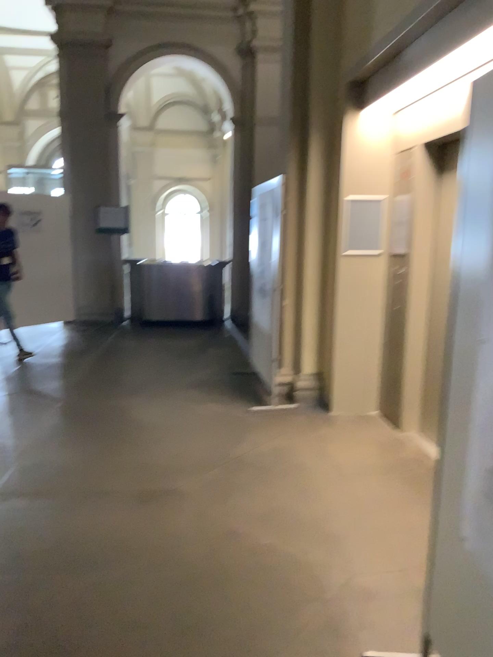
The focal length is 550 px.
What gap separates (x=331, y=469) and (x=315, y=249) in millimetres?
2119

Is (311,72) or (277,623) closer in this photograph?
(277,623)

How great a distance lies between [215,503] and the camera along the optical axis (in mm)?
3012

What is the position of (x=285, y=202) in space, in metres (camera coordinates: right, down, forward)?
(0.33, -1.10, 4.86)

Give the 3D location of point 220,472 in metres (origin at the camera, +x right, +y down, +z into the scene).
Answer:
(-0.17, 0.91, 3.40)

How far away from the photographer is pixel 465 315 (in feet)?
5.24

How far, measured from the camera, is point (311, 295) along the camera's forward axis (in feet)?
16.1

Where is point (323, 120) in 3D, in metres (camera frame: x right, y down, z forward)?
(0.64, -1.73, 4.59)

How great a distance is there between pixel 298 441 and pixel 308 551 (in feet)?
4.56

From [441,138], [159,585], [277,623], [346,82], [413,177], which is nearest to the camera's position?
[277,623]

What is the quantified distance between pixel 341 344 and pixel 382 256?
30.6 inches

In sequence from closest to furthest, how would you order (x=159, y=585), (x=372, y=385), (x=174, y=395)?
1. (x=159, y=585)
2. (x=372, y=385)
3. (x=174, y=395)

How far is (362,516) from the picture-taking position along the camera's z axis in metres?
2.90

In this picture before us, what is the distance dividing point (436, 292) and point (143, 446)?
2.31 m

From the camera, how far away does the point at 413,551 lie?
2572 mm

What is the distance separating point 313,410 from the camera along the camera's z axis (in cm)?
465

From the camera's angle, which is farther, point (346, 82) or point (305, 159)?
point (305, 159)

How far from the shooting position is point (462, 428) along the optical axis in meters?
1.61

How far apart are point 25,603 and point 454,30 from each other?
3.26m

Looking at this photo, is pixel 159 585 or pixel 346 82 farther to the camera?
pixel 346 82

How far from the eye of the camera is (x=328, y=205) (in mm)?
4664

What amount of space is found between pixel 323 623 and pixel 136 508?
123cm

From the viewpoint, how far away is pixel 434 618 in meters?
1.83
